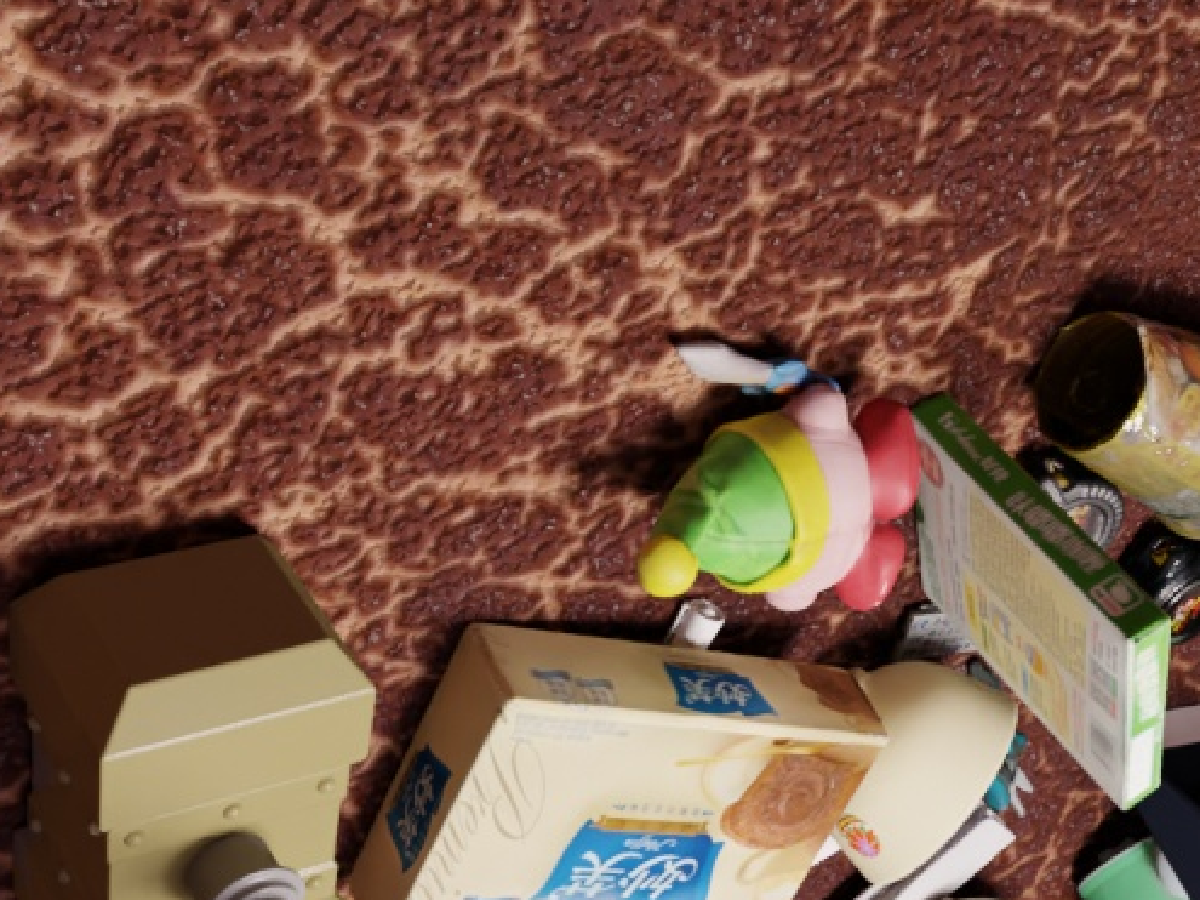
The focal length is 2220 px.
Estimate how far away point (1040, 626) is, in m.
1.012
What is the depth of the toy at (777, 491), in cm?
93.1
